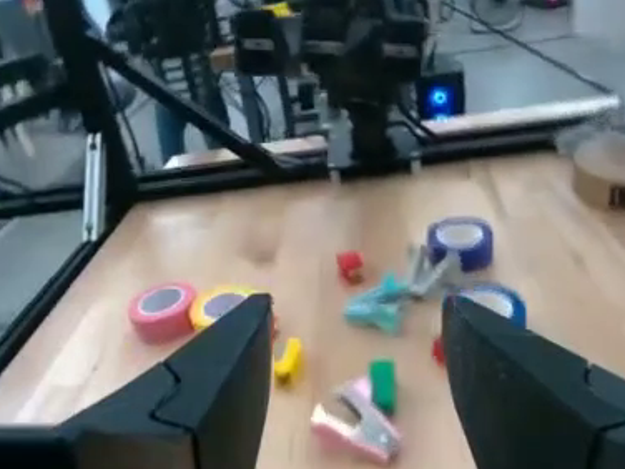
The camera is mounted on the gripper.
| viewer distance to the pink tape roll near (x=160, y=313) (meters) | 0.471 |
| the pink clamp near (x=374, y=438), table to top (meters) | 0.021 |
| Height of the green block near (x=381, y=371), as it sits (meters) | 0.020 |
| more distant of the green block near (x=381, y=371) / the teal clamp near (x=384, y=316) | teal clamp |
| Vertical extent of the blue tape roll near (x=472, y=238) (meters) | 0.025 |
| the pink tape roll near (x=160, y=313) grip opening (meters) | 0.055 |
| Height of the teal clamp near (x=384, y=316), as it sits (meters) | 0.020 |
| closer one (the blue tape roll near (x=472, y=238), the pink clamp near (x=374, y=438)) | pink clamp |
